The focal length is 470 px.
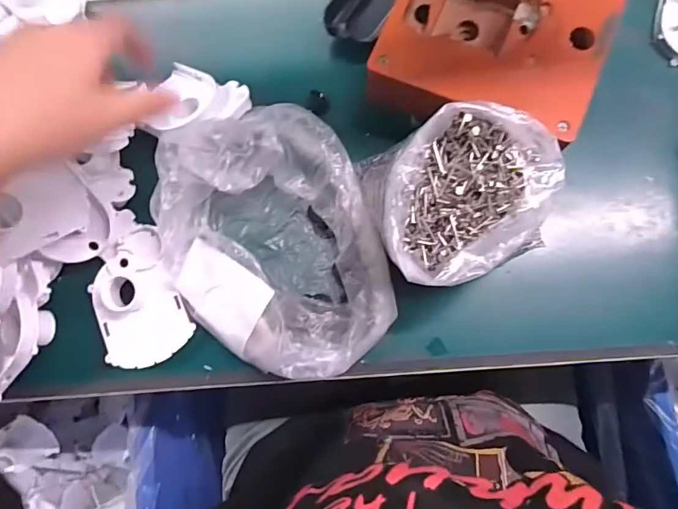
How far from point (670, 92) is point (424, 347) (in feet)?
0.965

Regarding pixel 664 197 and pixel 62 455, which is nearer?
pixel 664 197

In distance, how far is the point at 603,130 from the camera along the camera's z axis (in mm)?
389

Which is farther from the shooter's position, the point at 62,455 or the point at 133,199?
the point at 62,455

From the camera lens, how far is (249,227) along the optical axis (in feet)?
1.269

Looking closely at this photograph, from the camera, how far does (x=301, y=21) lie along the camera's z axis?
437 millimetres

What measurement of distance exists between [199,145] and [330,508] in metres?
0.246

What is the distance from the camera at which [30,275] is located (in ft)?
1.154

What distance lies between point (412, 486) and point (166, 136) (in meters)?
0.276

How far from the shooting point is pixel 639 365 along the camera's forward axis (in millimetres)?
502

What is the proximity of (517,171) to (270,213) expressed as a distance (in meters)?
0.193

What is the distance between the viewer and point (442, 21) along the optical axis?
367 millimetres

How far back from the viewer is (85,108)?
243 mm

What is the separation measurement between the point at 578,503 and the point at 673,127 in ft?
1.038

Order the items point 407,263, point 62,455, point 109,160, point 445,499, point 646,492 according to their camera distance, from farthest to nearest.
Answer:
point 62,455, point 646,492, point 109,160, point 407,263, point 445,499

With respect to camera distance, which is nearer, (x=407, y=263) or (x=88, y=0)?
(x=407, y=263)

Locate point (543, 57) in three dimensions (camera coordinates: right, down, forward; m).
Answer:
(0.143, -0.137, 0.330)

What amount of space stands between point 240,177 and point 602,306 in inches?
11.82

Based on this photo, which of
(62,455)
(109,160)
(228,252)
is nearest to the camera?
(228,252)

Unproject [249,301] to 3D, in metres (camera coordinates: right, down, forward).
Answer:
(-0.066, 0.035, 0.350)

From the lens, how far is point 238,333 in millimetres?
354

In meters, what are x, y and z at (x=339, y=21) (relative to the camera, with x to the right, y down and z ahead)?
(0.000, -0.200, 0.408)

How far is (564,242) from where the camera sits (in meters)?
0.374
